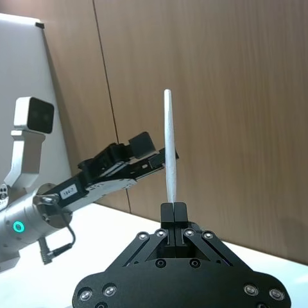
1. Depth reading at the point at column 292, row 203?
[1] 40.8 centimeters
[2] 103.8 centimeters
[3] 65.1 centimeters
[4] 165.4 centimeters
1
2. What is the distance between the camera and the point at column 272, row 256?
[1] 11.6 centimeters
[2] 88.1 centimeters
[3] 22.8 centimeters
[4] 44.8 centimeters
4
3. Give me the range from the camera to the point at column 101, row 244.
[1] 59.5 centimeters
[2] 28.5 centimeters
1
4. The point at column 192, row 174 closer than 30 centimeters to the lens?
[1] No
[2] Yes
1
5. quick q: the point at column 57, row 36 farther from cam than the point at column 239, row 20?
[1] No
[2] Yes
2
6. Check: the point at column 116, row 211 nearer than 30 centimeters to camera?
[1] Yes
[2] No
2
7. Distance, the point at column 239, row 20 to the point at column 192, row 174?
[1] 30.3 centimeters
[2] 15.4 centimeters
1
